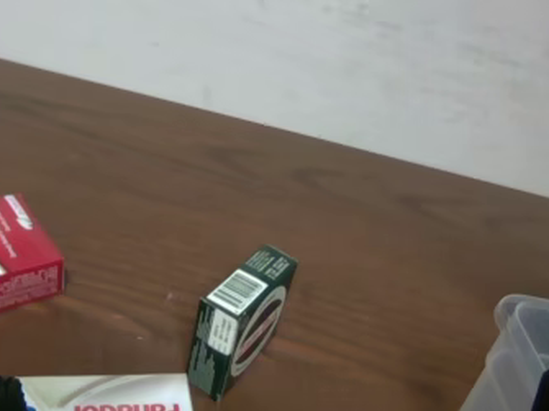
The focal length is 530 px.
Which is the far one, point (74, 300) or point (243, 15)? Point (243, 15).
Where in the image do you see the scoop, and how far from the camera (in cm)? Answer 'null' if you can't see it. null
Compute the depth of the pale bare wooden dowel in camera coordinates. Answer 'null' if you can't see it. null
